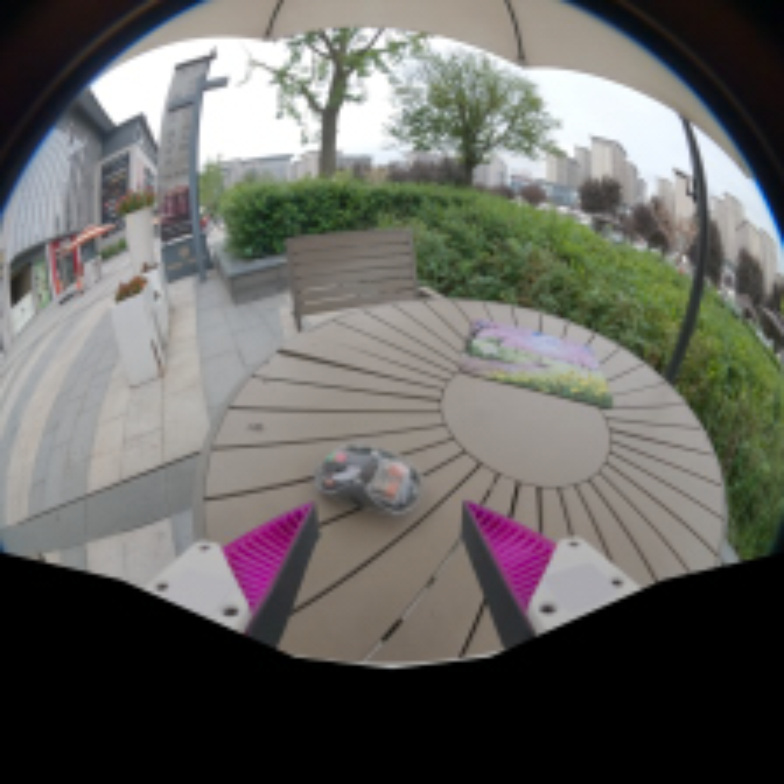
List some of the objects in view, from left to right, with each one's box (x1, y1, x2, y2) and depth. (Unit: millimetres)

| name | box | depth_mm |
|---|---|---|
| white planter | [144, 266, 168, 346] | 2175 |
| green tree | [200, 158, 224, 214] | 3434 |
| brown wooden chair | [287, 228, 441, 329] | 1061 |
| colorful floral placemat | [462, 322, 612, 410] | 480 |
| green tree | [522, 182, 546, 206] | 4677 |
| green tree | [578, 175, 623, 217] | 3637 |

